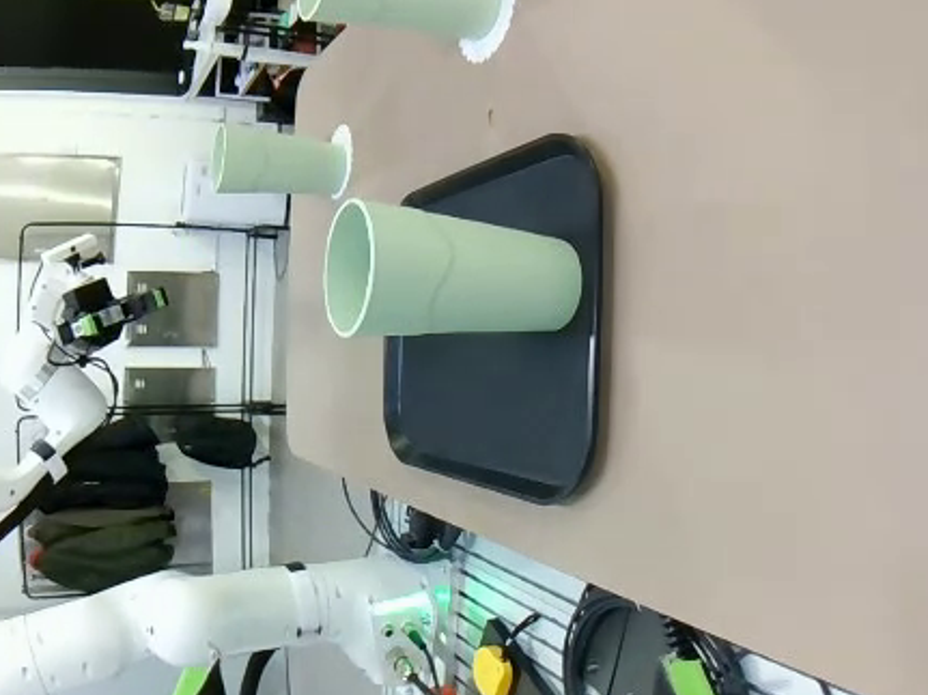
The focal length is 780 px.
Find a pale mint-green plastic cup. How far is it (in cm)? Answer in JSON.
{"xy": [410, 272], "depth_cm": 45.0}
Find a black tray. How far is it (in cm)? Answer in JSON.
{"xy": [487, 409], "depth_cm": 63.7}
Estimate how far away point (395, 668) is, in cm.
102.2
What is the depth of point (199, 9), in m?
2.94
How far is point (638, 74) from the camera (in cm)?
44.5
